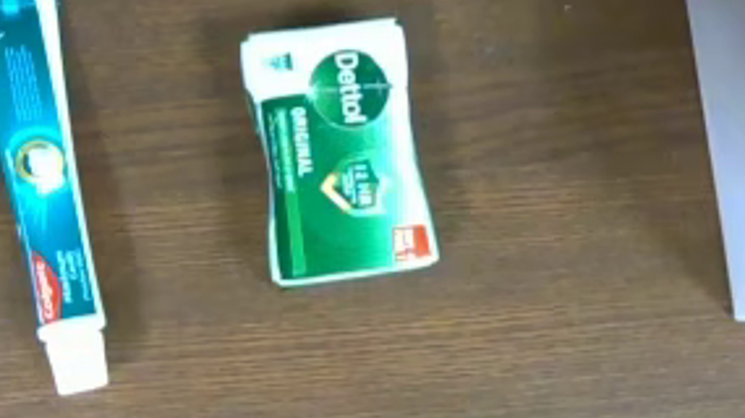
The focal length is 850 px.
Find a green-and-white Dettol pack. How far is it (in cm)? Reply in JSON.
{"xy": [325, 74], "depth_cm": 28.6}
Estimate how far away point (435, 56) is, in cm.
32.2
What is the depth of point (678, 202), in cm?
32.1
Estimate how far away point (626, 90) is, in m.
0.33
